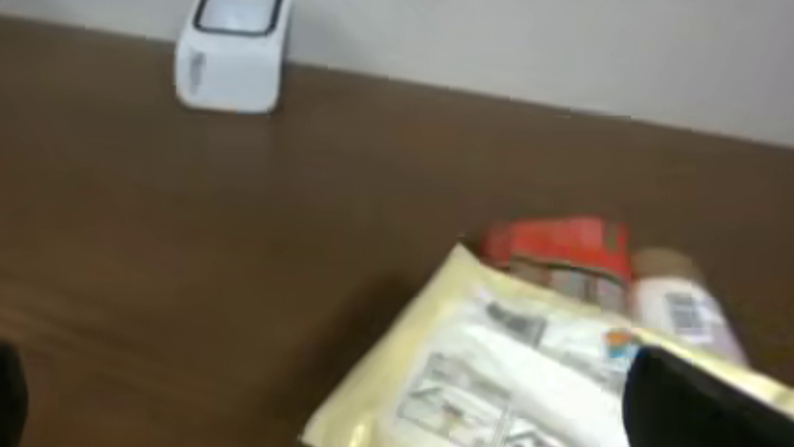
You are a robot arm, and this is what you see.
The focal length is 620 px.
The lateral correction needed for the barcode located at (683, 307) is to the right.
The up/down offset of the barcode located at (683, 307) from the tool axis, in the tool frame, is 117 mm down.
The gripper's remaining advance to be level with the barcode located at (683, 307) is 162 mm.
